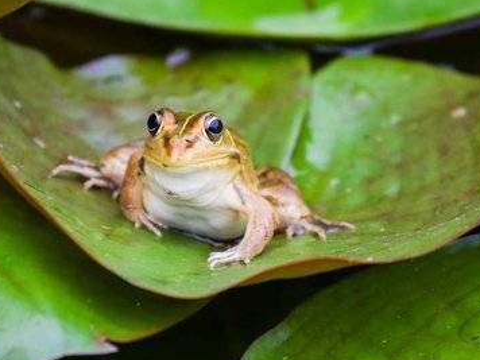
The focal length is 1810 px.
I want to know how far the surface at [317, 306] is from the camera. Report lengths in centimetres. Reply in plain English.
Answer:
The surface at [317, 306] lies at roughly 38.3cm from the camera.
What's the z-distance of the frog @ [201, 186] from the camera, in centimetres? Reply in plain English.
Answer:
From the viewpoint of this photo, the frog @ [201, 186] is 39.4cm away.
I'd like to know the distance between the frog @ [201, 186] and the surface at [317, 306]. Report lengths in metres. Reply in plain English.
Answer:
As the crow flies, the frog @ [201, 186] to the surface at [317, 306] is 0.036m.
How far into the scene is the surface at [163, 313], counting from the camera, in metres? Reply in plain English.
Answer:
Seen from the camera, the surface at [163, 313] lies at a depth of 0.365m.
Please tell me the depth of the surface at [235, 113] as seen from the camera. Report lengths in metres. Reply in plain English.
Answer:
In this image, the depth of the surface at [235, 113] is roughly 0.454m.
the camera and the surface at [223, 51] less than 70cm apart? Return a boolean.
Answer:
true
